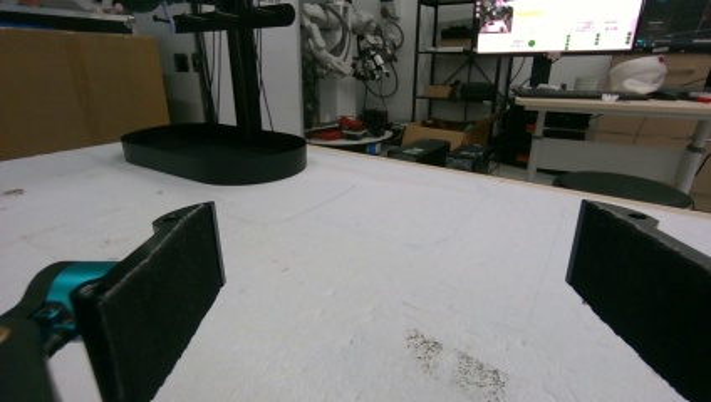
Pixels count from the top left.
### Looking from the camera, how much further away is the spot at (461, 44) than the spot at (649, 104)?
[A] 108.0 centimetres [B] 173.4 centimetres [C] 67.3 centimetres
[B] 173.4 centimetres

### Which is closer to where the photo was taken from, the spot at (616, 277) or the spot at (693, 46)?
[A] the spot at (616, 277) [B] the spot at (693, 46)
[A] the spot at (616, 277)

### If you stretched a string from the spot at (409, 327) straight to the spot at (290, 19), how long would it be?
[A] 38.4 centimetres [B] 10.5 centimetres [C] 16.2 centimetres [D] 24.9 centimetres
[A] 38.4 centimetres

### Please tell me whether the spot at (290, 19) or the spot at (129, 96) is farther from the camera.
[A] the spot at (290, 19) [B] the spot at (129, 96)
[B] the spot at (129, 96)

### please estimate depth for the spot at (409, 327)
[A] 8.2 centimetres [B] 12.7 centimetres [C] 5.3 centimetres [D] 19.6 centimetres
[D] 19.6 centimetres

### Judging from the image, how far is the spot at (693, 46) from the spot at (461, 44)?
[A] 173.2 centimetres [B] 260.8 centimetres
[A] 173.2 centimetres

